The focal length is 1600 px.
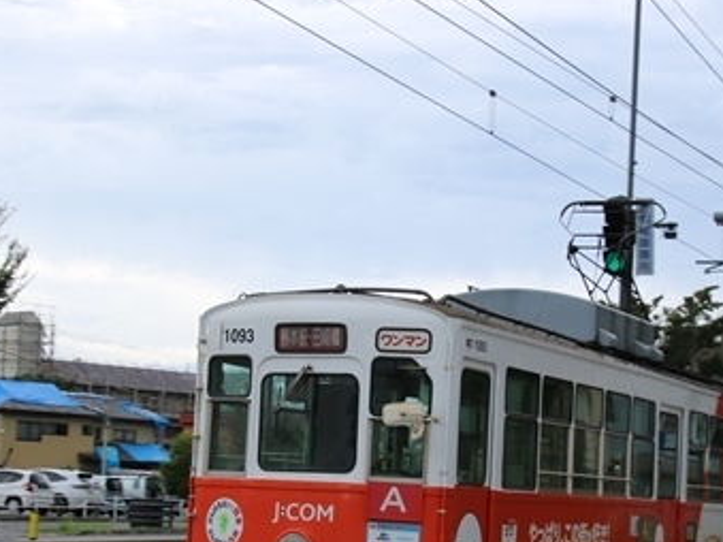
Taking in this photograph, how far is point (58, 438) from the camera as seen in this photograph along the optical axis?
3126 inches

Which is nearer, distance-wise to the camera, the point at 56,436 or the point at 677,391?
the point at 677,391

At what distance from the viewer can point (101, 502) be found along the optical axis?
50.4 meters

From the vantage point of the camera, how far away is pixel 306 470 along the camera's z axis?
13.2 m

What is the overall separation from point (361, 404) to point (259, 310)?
1309mm

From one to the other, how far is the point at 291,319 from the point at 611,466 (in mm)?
4174

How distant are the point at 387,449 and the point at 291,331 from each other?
1.32m

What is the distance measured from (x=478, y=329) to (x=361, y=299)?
101cm

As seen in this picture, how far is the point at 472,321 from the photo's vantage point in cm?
1313

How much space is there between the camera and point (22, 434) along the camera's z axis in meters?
77.8

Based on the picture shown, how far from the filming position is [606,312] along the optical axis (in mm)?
16908

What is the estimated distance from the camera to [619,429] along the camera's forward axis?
16.0 meters

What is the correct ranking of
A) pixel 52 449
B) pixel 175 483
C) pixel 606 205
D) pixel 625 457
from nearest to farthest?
1. pixel 625 457
2. pixel 606 205
3. pixel 175 483
4. pixel 52 449

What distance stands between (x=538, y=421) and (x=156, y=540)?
22.4 meters

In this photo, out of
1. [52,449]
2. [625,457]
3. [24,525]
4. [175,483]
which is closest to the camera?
[625,457]

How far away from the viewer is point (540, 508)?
46.3 feet

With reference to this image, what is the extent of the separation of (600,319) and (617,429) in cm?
136

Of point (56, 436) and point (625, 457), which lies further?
point (56, 436)

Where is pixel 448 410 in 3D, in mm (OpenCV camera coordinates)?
(704, 1127, 12834)

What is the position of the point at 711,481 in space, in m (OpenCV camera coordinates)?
(4.20, 2.52, 18.91)

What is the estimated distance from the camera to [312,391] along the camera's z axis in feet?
43.8

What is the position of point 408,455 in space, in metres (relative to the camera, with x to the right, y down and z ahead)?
(0.38, 1.50, 12.92)

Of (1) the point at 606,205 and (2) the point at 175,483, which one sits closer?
(1) the point at 606,205
